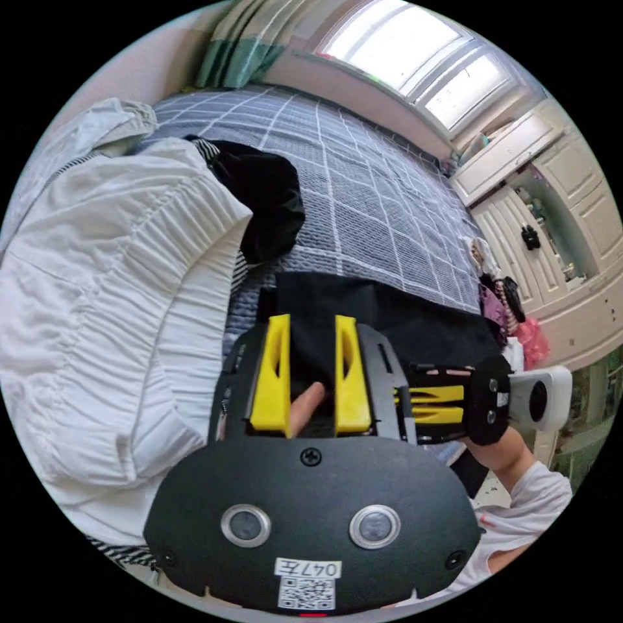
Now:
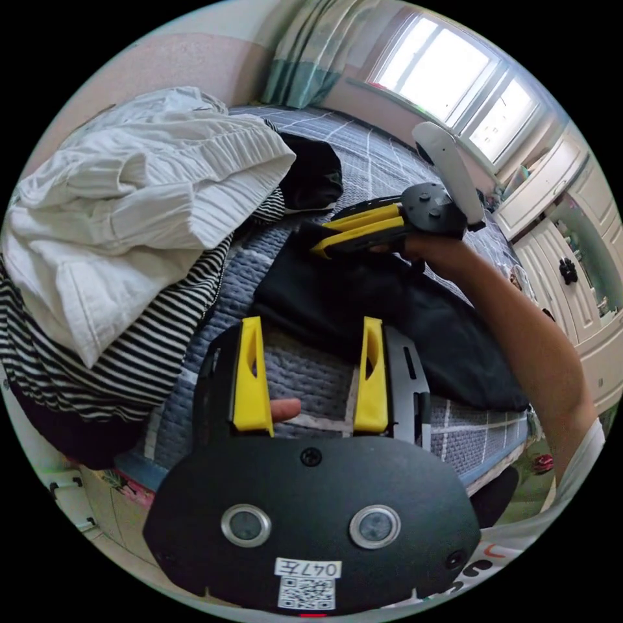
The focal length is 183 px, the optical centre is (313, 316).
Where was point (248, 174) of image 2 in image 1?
[201, 267]
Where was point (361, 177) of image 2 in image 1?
[318, 177]
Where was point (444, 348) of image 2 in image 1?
[416, 362]
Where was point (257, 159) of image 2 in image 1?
[205, 243]
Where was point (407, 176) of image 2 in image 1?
[364, 157]
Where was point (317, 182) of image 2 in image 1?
[276, 216]
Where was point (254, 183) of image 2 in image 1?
[211, 278]
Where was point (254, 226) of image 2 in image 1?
hidden
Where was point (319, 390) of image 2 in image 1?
hidden
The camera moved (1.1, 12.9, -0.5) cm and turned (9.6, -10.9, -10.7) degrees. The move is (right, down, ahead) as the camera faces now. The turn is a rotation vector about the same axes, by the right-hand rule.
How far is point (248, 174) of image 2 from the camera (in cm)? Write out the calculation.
Match in image 1: (201, 267)
Lens distortion: too large to triangulate
Estimated depth ≈ 16.3 cm
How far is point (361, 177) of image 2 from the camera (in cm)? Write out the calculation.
Match in image 1: (318, 177)
Lens distortion: too large to triangulate
Estimated depth ≈ 42.2 cm
